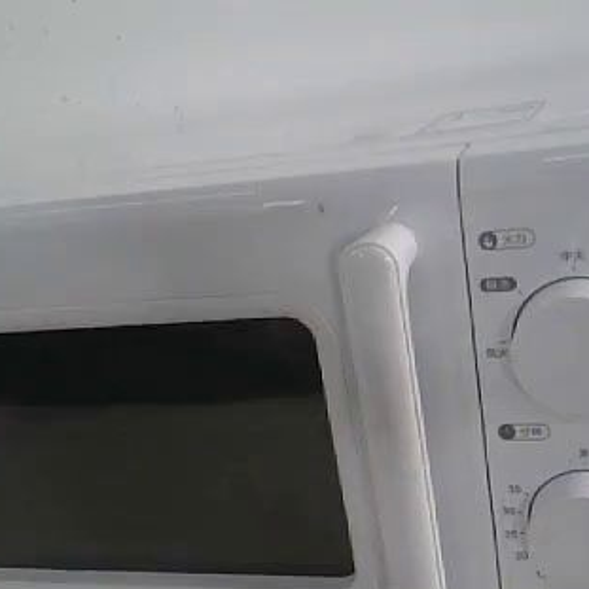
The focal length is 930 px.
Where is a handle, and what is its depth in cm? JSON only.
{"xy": [375, 264], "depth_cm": 30.3}
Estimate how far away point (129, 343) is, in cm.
38.3
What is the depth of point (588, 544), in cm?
34.7
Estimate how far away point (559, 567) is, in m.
0.355
